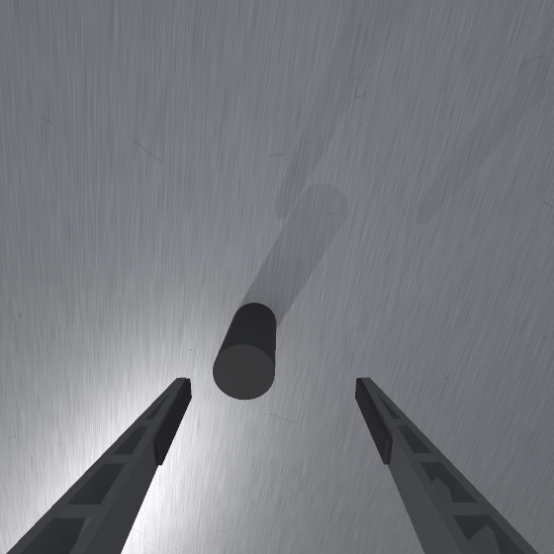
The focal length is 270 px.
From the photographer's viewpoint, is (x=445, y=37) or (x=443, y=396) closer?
(x=445, y=37)

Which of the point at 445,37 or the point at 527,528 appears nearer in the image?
the point at 445,37

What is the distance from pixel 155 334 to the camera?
0.172 metres

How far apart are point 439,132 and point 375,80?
0.042 meters

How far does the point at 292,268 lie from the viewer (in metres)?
0.161

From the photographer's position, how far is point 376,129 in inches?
5.61

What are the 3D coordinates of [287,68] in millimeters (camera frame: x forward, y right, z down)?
(136, 5, -103)

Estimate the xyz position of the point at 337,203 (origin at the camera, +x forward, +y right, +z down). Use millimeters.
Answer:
(152, 34, -41)

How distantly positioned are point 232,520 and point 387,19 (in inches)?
12.94

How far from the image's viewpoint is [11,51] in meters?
0.136

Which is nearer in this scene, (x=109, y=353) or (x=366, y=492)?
(x=109, y=353)

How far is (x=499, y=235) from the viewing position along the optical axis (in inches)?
6.10

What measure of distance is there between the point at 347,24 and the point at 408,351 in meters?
0.180

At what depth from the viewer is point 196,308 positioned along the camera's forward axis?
16.7 cm

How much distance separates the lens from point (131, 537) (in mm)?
214

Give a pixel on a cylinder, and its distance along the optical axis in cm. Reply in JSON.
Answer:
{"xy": [247, 353], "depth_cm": 11.6}

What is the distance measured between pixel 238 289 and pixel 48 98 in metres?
0.138

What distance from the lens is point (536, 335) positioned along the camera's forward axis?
169mm
